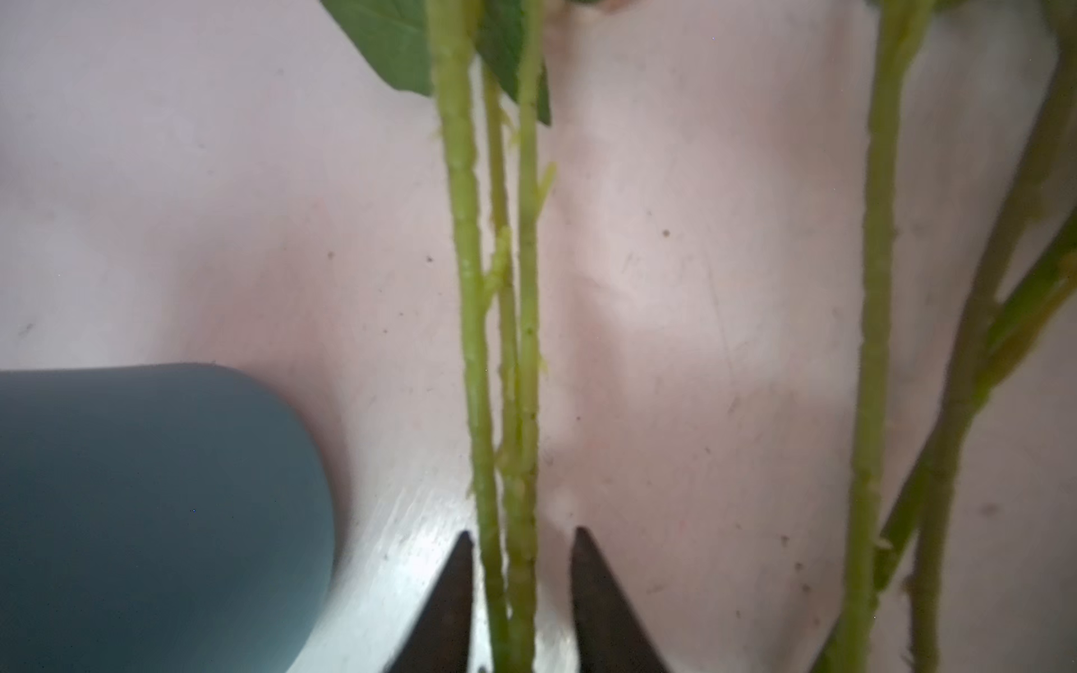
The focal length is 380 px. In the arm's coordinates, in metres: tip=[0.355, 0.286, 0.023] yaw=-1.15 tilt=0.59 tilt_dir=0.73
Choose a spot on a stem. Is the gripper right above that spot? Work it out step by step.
Stem: pixel (925, 571)
Going straight down, the gripper lands at: (526, 543)
Offset right in the image: about 0.094 m
Offset up in the image: about 0.000 m
Image right, in the arm's axes = (cos(yaw), sin(yaw)) = (cos(-1.15), sin(-1.15)) = (0.408, -0.913)
Image up, in the arm's axes = (-sin(yaw), cos(yaw)) = (0.913, 0.408)
Move = offset right * image right + offset up * image up = 0.094 * (0.408, -0.913) + 0.000 * (0.913, 0.408) = (0.038, -0.086) m
Goal = tip + move = (0.355, 0.286) + (0.038, -0.086) = (0.393, 0.200) m
Length of the move = sqrt(0.038^2 + (-0.086)^2) = 0.094 m
Lined up (within 0.02 m)? 0.094 >= 0.02, so no
